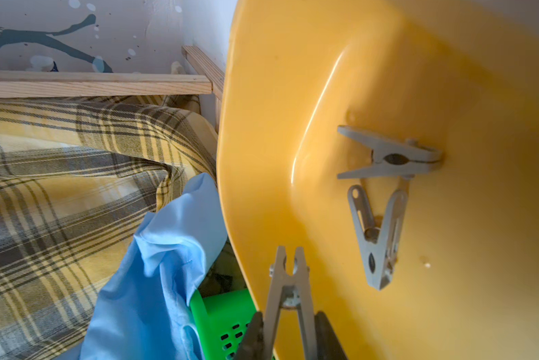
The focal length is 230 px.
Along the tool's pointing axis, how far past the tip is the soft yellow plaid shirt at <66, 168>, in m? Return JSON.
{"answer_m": 0.200}

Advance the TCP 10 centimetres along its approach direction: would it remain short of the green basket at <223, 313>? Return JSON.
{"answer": false}

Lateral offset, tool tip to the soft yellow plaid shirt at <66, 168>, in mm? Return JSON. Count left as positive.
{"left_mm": 275}

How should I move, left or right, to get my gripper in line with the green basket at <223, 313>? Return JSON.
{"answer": "left"}

